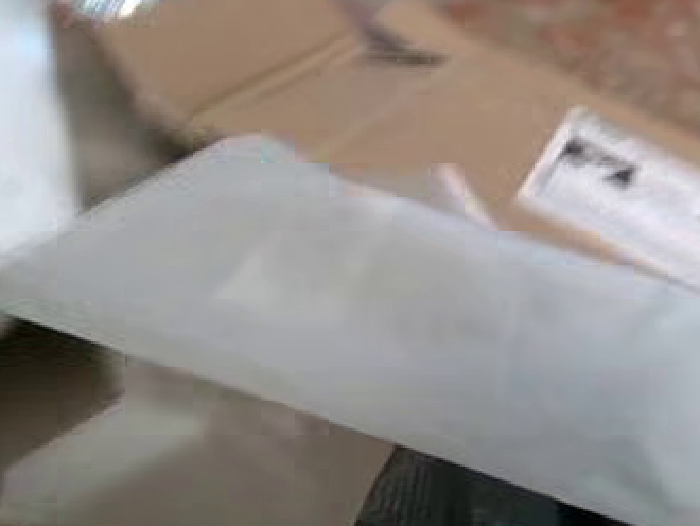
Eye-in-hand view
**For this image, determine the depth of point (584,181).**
23.4 cm.

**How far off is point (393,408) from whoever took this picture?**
7.8 cm.

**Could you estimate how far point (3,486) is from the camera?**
12.9 cm.

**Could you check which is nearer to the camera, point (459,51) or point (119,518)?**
Point (119,518).

